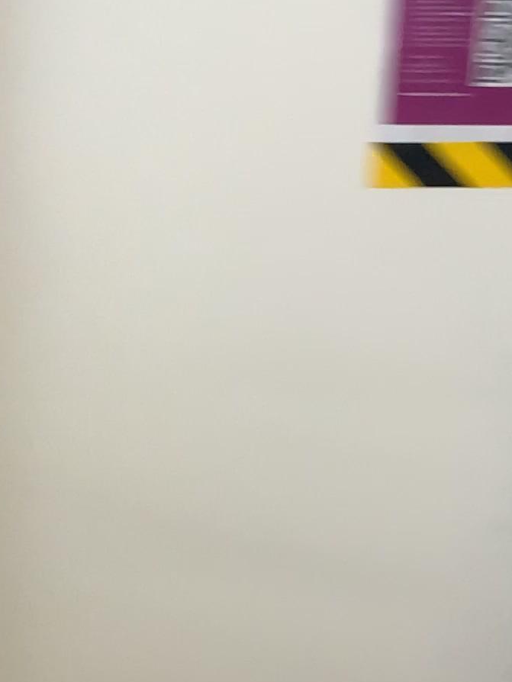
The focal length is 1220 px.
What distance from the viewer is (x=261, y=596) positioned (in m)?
1.55

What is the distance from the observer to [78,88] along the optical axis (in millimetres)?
1363

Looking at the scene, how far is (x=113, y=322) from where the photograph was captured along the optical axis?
144cm

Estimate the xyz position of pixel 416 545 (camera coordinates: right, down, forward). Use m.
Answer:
(0.20, 0.26, 1.53)

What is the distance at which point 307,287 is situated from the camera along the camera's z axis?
144 cm

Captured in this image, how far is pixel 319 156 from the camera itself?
1397 millimetres

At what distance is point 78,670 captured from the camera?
5.16 ft

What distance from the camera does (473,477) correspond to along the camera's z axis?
1513mm

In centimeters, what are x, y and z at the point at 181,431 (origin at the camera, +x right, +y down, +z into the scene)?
(-9, 11, 148)

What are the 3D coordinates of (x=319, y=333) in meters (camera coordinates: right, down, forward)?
(0.07, -0.01, 1.45)

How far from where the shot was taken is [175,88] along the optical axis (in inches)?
53.9

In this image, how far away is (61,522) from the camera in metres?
1.51
